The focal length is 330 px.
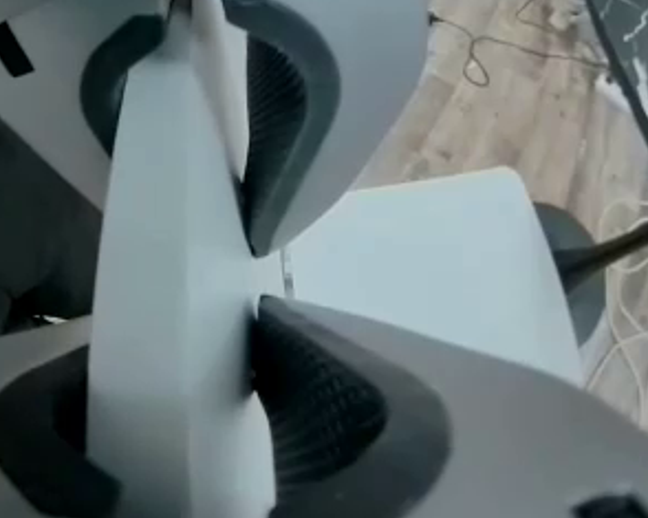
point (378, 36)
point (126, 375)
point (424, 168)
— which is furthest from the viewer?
point (424, 168)

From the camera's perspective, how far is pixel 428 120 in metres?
1.033

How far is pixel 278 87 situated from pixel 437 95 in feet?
3.801

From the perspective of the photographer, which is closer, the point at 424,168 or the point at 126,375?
the point at 126,375

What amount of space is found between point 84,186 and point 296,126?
66mm

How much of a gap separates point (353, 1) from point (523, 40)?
1.593 meters

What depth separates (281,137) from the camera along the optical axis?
92 mm

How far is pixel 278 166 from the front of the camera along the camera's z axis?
9.6cm

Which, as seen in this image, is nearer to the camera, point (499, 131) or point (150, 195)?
point (150, 195)

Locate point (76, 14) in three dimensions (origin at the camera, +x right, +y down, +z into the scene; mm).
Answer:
(-47, -46, 41)

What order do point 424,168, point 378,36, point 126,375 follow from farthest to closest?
point 424,168 → point 378,36 → point 126,375

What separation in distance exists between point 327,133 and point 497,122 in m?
1.188

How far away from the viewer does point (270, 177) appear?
0.100m

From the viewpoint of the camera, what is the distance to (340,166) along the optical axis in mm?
100

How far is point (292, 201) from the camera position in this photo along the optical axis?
106mm

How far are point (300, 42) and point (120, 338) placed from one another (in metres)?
0.067

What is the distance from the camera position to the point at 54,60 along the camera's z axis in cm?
4.7

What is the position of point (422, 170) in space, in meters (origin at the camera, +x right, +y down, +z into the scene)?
(0.297, -0.245, 0.993)

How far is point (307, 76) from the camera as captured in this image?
7.1cm

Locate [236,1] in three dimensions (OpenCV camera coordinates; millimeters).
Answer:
(-14, -49, 50)

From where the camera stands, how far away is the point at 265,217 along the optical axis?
0.109 meters

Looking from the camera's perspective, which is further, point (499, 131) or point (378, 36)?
point (499, 131)
